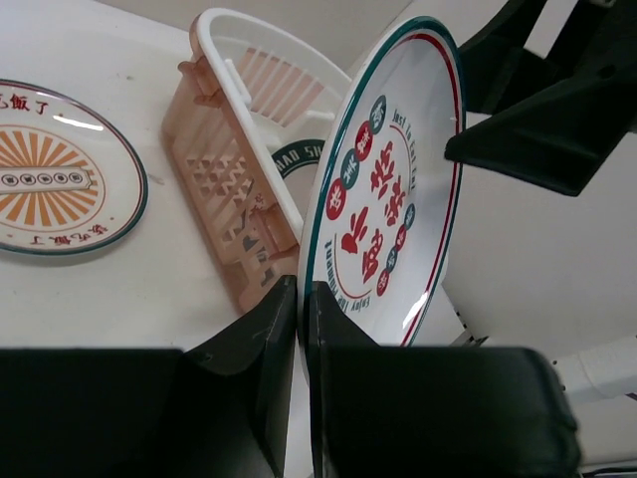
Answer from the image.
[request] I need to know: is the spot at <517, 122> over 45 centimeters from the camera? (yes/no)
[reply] No.
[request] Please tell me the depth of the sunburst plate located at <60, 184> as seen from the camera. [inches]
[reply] 15 inches.
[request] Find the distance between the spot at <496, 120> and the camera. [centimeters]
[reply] 20 centimeters.
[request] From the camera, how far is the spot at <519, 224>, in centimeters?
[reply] 79 centimeters.
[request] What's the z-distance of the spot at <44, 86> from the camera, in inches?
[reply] 17 inches.
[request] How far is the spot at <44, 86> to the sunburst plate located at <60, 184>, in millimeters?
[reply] 136 millimeters.
